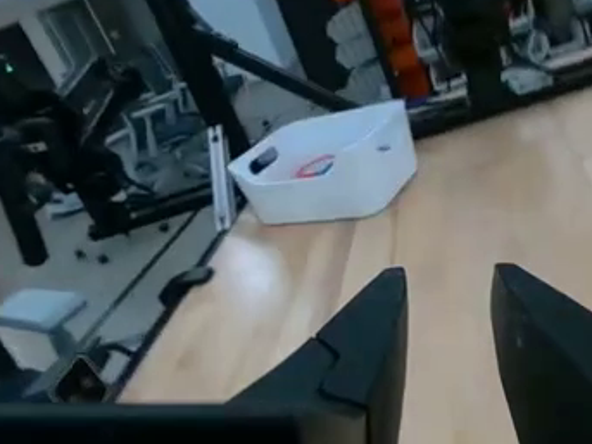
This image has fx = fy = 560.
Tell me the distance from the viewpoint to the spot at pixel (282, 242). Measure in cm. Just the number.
50.9
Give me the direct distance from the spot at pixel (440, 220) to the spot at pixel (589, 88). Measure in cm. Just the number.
23.3
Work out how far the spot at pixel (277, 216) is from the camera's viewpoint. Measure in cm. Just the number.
53.9
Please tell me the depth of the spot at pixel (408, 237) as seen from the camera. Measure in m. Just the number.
0.421
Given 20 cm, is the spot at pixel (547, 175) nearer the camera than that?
no
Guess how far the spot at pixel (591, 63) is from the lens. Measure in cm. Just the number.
54.4
